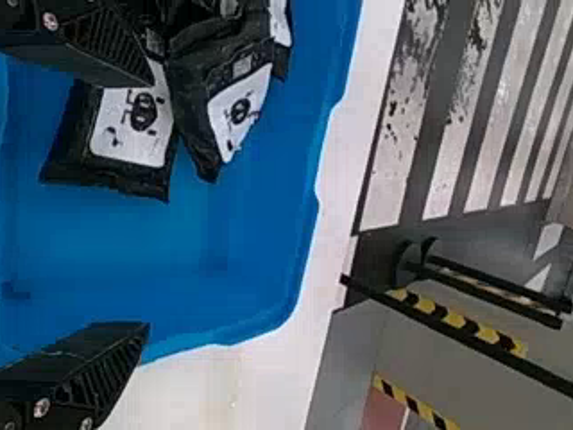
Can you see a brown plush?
no
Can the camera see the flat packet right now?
yes
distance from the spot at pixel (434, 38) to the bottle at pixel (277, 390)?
no bottle in this image
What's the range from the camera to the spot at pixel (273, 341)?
~0.470 m
